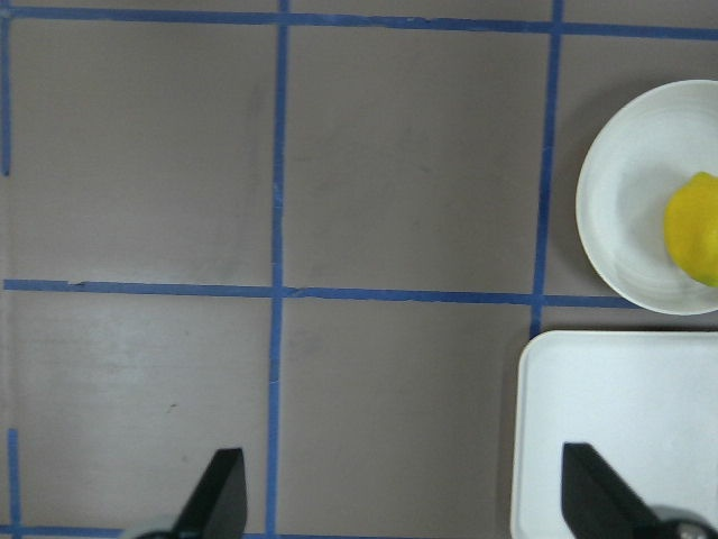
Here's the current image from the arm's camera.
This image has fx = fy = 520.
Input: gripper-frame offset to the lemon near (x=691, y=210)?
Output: 25.6 cm right, 7.6 cm up, 27.5 cm forward
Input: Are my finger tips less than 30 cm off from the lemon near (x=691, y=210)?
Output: No
